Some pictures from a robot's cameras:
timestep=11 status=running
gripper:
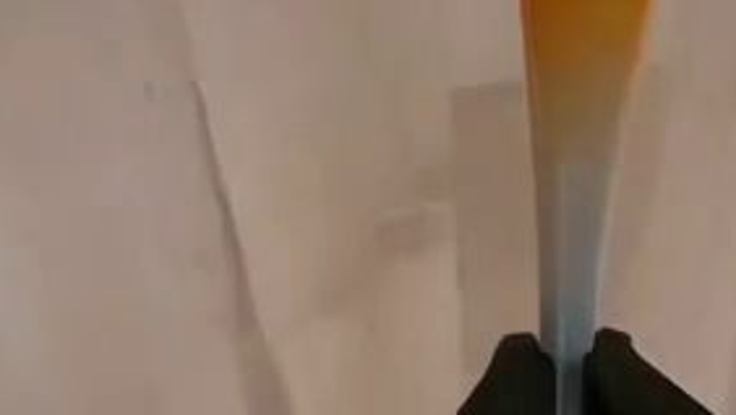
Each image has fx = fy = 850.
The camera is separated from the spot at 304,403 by 22.2 centimetres.
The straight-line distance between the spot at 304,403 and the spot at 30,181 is 8.8 centimetres.
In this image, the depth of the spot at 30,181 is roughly 17.3 centimetres.
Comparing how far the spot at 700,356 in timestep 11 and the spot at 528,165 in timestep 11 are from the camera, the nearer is the spot at 528,165 in timestep 11.
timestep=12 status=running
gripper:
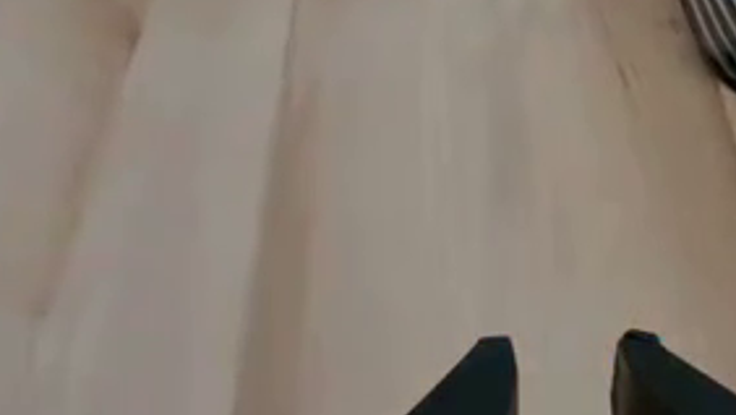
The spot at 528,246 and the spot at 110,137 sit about 12.3 centimetres from each other.
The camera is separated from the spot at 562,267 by 22.1 centimetres.
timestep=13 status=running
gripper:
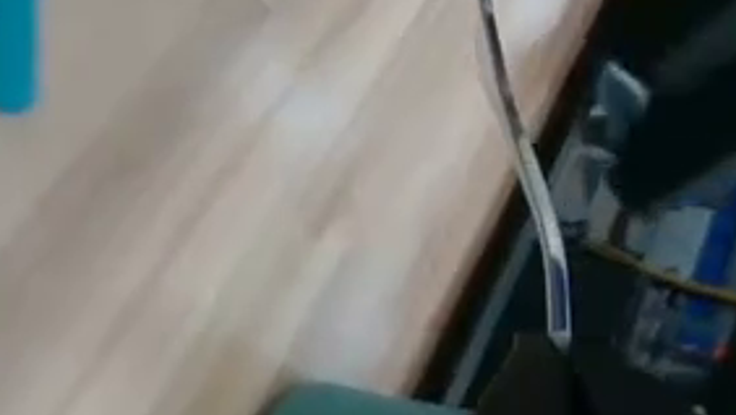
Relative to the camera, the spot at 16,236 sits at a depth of 22.3 centimetres.
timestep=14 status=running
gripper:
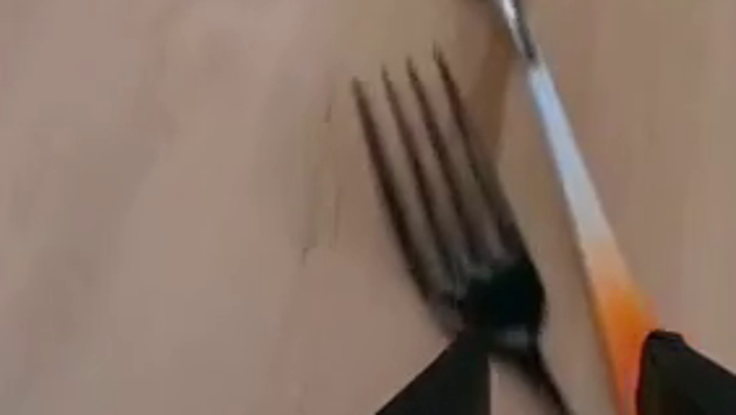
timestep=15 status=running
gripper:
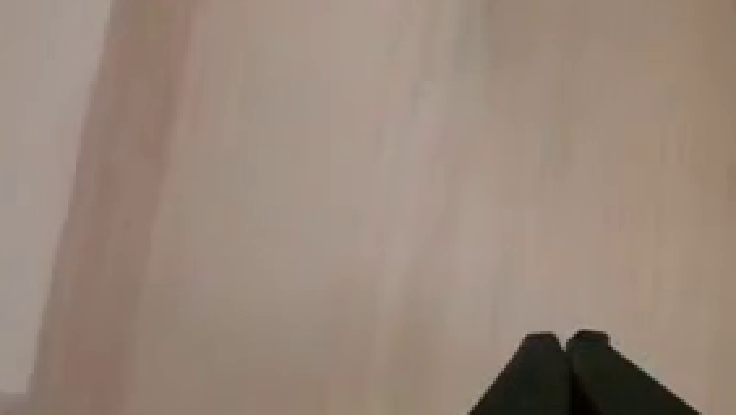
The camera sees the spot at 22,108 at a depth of 15.2 centimetres.
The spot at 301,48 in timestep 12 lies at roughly 27.6 centimetres from the camera.
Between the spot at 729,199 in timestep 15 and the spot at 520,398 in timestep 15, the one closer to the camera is the spot at 520,398 in timestep 15.
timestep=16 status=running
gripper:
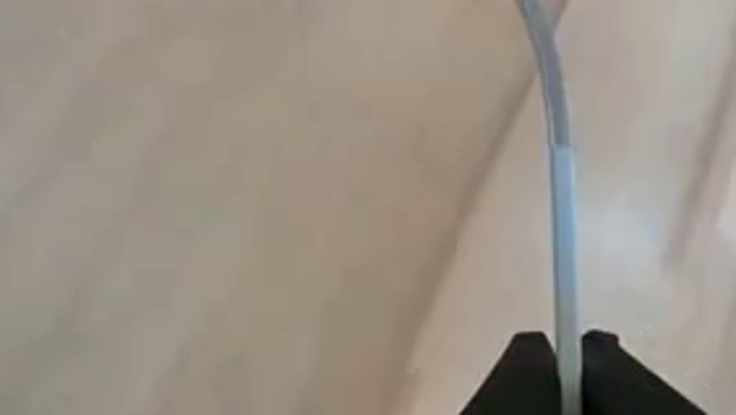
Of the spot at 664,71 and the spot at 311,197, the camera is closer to the spot at 311,197.
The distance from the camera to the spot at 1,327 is 12.8 centimetres.
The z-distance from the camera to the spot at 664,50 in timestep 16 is 23.8 centimetres.
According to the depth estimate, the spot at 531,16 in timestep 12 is 28.5 centimetres from the camera.
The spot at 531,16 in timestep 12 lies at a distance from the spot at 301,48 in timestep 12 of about 7.8 centimetres.
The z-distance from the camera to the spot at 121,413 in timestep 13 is 27.1 centimetres.
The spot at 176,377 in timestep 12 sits 20.5 centimetres from the camera.
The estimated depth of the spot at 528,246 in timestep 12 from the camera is 22.5 centimetres.
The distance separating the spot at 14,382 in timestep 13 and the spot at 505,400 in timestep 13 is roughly 18.5 centimetres.
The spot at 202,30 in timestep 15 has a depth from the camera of 15.6 centimetres.
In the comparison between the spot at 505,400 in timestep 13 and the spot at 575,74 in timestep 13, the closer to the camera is the spot at 505,400 in timestep 13.
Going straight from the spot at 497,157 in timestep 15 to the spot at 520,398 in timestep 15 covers 7.6 centimetres.
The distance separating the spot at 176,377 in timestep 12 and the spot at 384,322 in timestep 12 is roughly 5.0 centimetres.
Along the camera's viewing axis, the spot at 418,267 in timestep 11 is 19.9 centimetres out.
